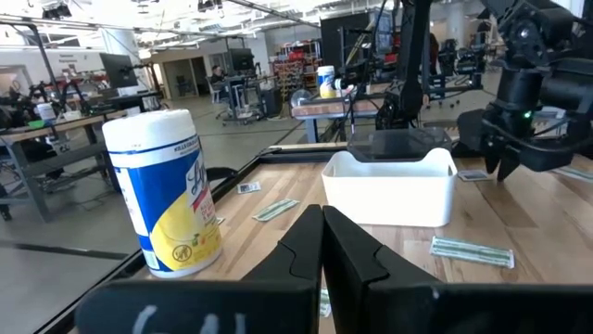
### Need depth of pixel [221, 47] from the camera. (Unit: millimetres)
5046 millimetres

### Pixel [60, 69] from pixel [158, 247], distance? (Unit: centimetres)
500.2 centimetres

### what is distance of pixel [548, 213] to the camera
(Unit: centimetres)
42.3 centimetres

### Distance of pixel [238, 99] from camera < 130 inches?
no

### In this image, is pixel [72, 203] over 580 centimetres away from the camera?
no

